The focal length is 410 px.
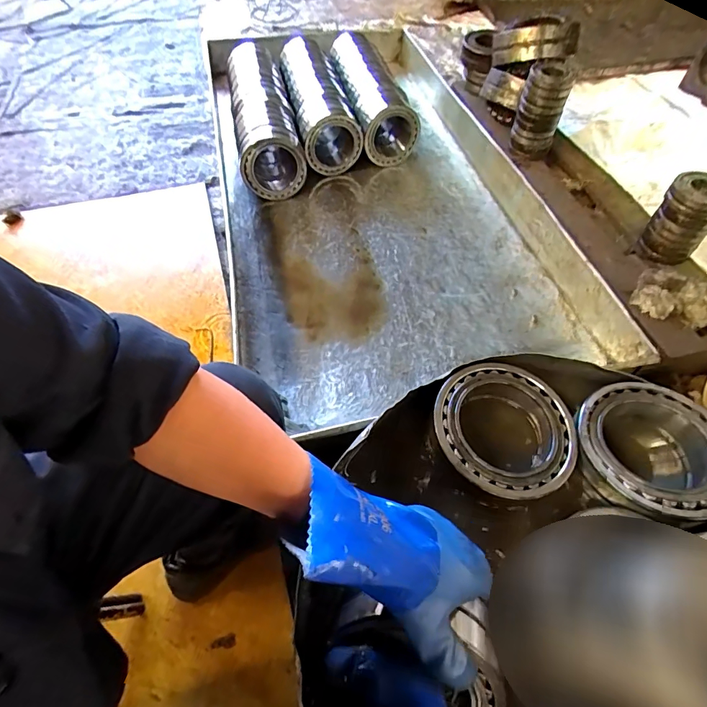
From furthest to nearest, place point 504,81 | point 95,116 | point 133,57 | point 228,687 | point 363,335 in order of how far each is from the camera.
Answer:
point 133,57 → point 95,116 → point 504,81 → point 363,335 → point 228,687

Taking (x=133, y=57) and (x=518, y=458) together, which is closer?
(x=518, y=458)

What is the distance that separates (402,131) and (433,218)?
0.808 ft

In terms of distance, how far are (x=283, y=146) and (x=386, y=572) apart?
95.3cm

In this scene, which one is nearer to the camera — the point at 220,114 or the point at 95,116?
the point at 220,114

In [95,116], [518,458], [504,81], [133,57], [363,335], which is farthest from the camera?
[133,57]

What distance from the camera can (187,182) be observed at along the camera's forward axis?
124.9 cm

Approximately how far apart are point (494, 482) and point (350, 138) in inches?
35.79

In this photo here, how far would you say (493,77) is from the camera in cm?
111.9

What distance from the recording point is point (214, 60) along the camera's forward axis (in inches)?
48.54

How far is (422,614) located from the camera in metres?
0.305

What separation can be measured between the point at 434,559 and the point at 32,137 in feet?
5.737

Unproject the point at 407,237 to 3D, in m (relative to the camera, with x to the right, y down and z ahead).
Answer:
(0.129, -0.280, 0.984)

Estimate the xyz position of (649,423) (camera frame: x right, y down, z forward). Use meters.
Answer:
(0.366, 0.087, 0.506)

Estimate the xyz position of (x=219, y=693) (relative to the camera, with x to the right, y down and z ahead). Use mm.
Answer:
(-202, 515, 619)

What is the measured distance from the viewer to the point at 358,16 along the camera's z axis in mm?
1585

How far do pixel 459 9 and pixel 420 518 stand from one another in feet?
5.934

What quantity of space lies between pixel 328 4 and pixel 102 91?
2.999ft

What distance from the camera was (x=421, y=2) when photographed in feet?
4.705

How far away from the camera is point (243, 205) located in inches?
40.75

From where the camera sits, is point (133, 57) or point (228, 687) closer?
point (228, 687)

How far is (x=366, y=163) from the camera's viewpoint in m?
1.081

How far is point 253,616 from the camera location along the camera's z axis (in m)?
0.683
